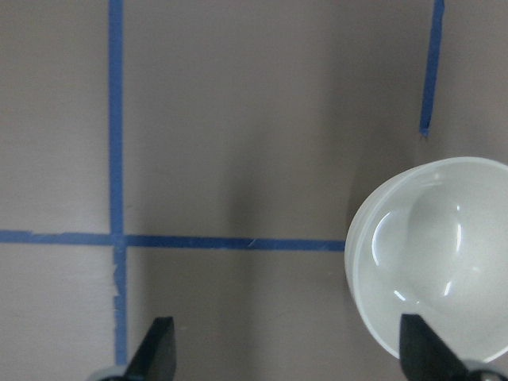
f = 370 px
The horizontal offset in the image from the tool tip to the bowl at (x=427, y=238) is 134 mm to the right.
